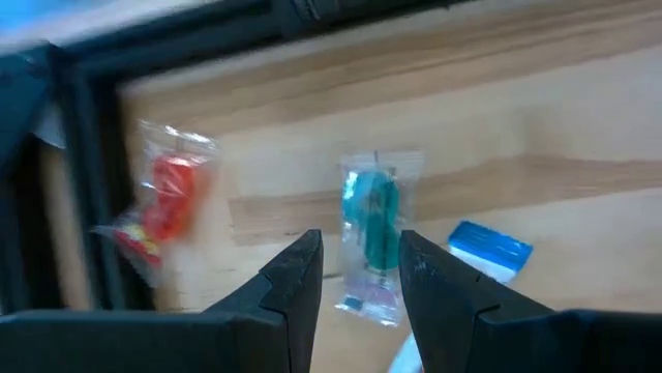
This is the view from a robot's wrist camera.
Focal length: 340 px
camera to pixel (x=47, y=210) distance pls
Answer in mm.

184 mm

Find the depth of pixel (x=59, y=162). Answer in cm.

18.2 cm

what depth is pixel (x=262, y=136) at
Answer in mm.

168 mm

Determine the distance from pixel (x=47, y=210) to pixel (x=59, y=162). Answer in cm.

2.8 cm

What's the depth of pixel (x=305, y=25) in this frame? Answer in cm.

13.8 cm

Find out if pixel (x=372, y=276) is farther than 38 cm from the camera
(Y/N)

N

